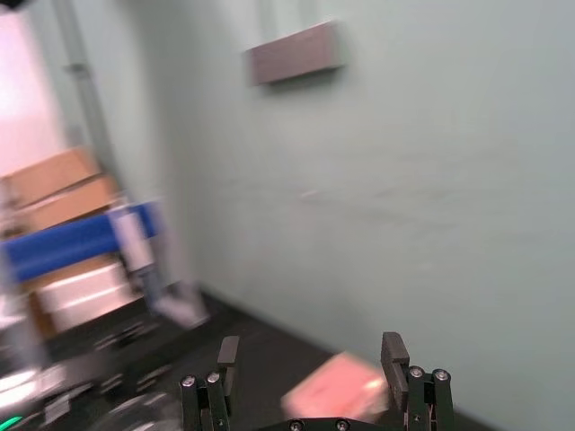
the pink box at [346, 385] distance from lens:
0.47 m
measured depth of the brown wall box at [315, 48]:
0.76 m
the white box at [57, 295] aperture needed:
0.11 m
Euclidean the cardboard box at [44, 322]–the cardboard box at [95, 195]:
0.66 m
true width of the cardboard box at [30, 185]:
0.16 m
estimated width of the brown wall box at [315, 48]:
0.09 m
